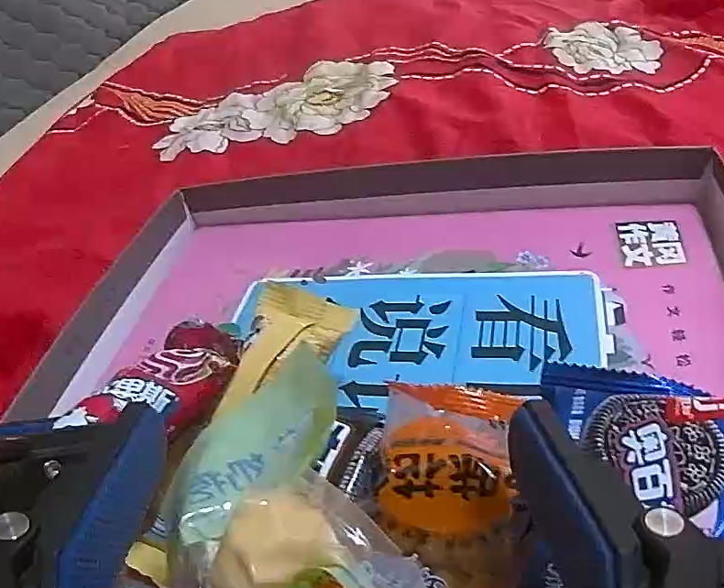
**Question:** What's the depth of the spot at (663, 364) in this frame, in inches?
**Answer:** The camera is 7.5 in from the spot at (663, 364).

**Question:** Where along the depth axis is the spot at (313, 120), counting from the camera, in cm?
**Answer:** Its depth is about 39.8 cm.

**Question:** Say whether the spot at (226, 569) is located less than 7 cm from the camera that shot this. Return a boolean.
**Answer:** False

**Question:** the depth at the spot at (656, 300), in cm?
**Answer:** That's 21.2 cm.

